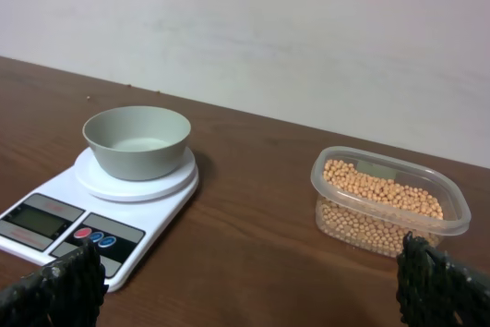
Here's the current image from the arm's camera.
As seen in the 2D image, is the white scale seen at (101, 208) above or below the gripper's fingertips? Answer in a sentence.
The white scale seen at (101, 208) appears above the gripper's fingertips in the 2D image.

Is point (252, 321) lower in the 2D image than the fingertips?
Yes.

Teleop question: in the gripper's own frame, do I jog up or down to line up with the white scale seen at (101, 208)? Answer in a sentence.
In gripper coordinates, pointing straight at the white scale seen at (101, 208) requires the gripper to move down.

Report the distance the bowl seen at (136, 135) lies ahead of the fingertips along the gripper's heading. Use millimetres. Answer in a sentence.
Along the tool axis, the bowl seen at (136, 135) sits beyond the tool tip by 301 mm.

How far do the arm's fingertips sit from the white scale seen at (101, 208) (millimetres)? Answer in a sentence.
The distance from the fingertips to the white scale seen at (101, 208) is 263 mm.

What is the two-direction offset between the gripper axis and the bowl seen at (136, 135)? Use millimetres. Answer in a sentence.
To center the bowl seen at (136, 135) on the tool axis, the gripper moves 146 mm left and 57 mm down.

